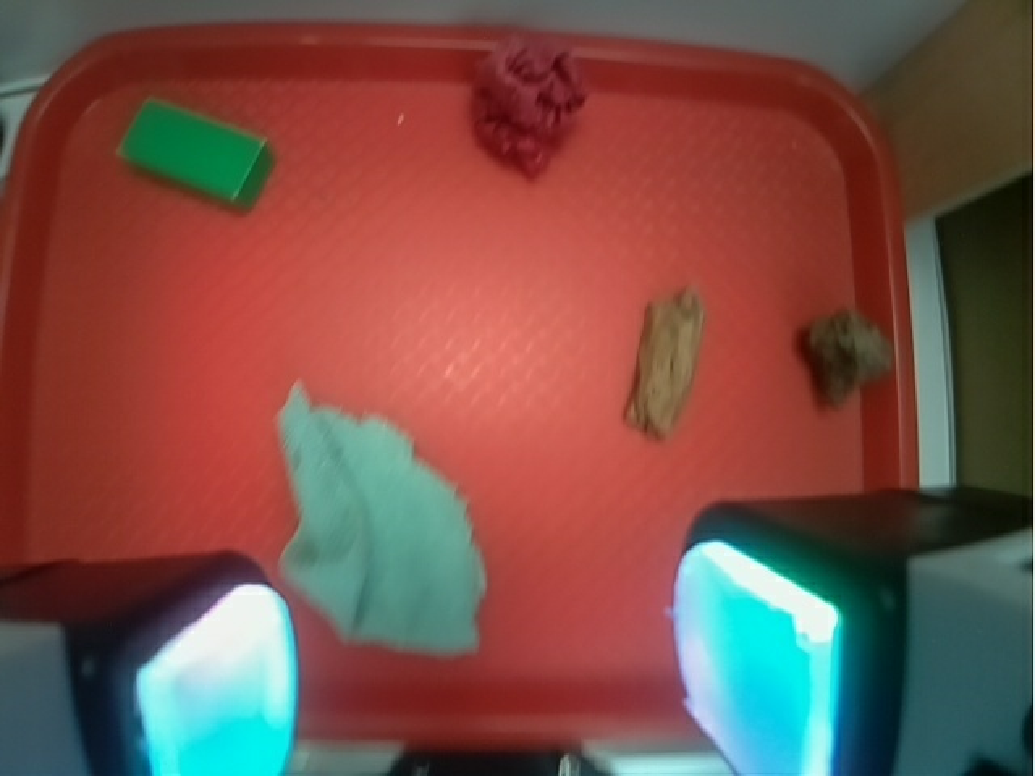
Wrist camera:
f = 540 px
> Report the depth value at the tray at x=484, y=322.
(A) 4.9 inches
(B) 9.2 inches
(B) 9.2 inches
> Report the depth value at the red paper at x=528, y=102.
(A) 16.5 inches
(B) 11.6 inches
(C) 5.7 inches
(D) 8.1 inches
(D) 8.1 inches
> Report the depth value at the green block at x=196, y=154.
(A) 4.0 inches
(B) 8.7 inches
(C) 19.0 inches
(B) 8.7 inches
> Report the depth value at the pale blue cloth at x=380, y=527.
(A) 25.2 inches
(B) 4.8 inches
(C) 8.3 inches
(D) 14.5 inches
(C) 8.3 inches
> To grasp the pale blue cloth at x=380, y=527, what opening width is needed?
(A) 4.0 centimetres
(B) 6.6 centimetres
(B) 6.6 centimetres
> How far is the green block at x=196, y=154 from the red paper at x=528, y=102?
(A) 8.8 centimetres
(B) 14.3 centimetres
(B) 14.3 centimetres
